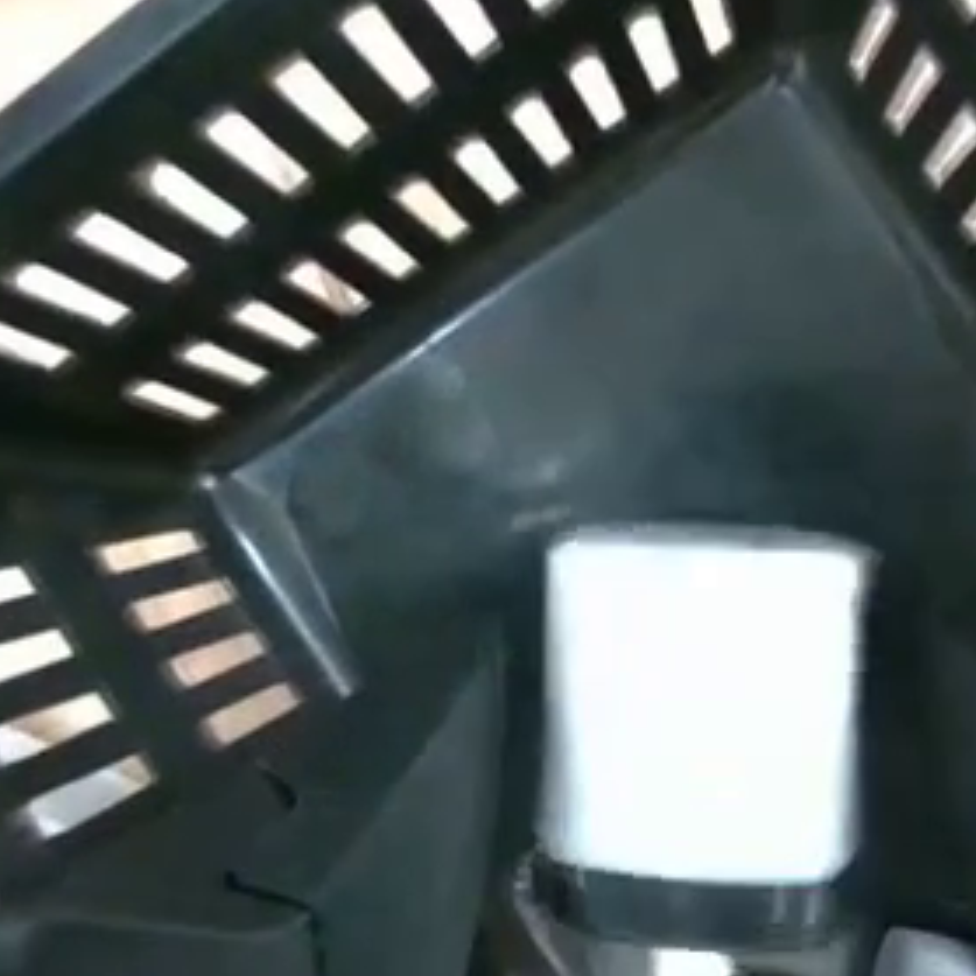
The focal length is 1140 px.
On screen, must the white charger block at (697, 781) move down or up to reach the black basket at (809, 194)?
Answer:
up
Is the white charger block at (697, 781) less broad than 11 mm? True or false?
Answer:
False.
